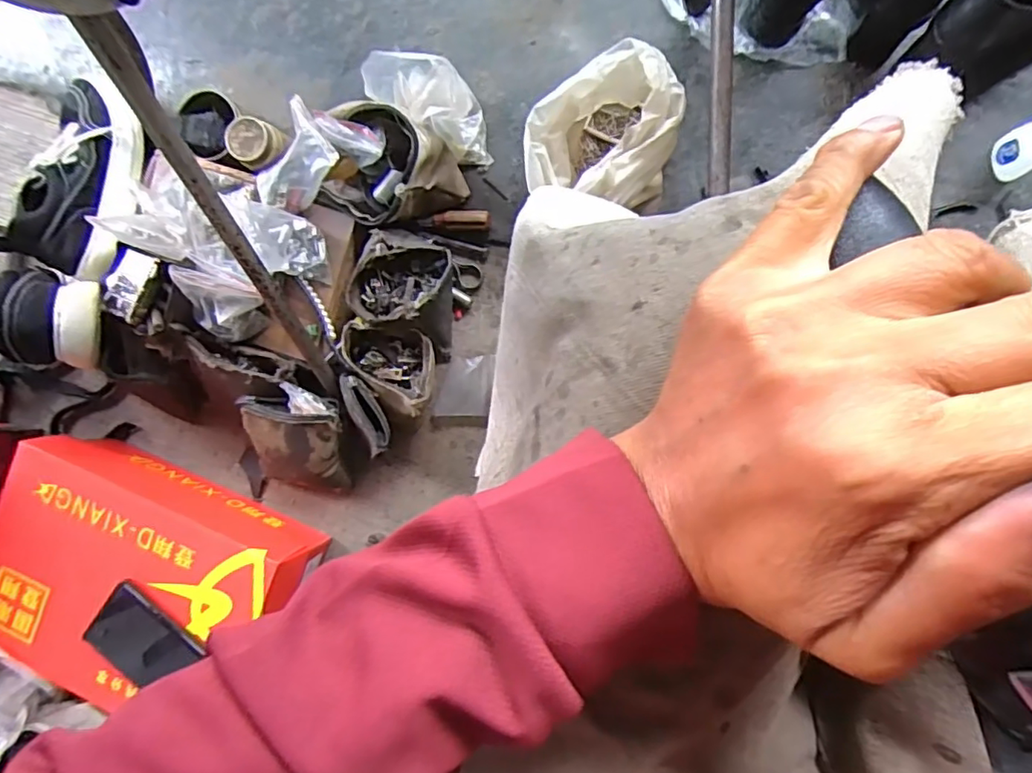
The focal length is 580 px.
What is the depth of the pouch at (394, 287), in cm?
59.8
